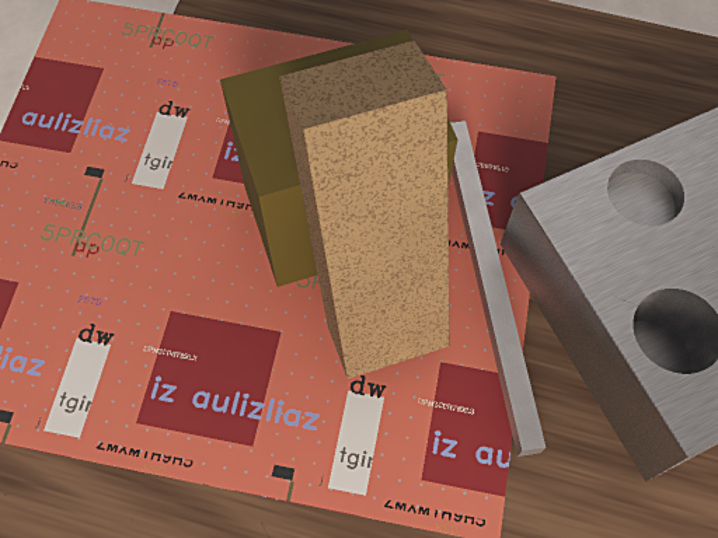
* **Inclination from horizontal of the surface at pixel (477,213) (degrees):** 0°
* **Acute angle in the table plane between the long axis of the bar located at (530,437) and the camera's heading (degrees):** 10°
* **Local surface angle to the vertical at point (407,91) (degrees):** 73°
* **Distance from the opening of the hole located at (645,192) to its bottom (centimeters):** 1.5 centimetres
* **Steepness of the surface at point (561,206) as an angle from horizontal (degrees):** 0°
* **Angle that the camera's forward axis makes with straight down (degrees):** 24°
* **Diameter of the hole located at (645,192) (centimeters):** 4.3 centimetres
